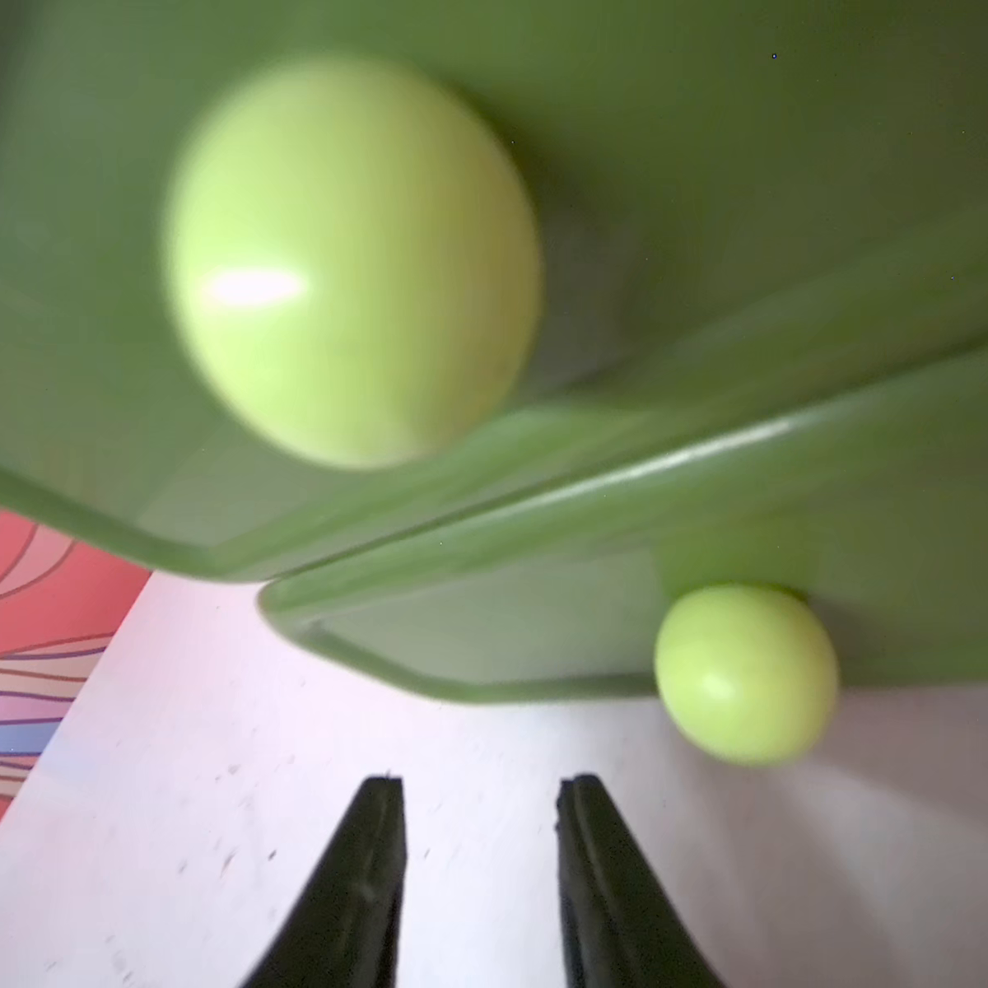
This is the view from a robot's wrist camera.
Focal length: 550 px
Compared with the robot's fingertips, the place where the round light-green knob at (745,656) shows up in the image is higher.
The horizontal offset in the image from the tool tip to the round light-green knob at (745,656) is 3.6 centimeters to the right.
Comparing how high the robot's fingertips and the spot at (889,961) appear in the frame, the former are higher.
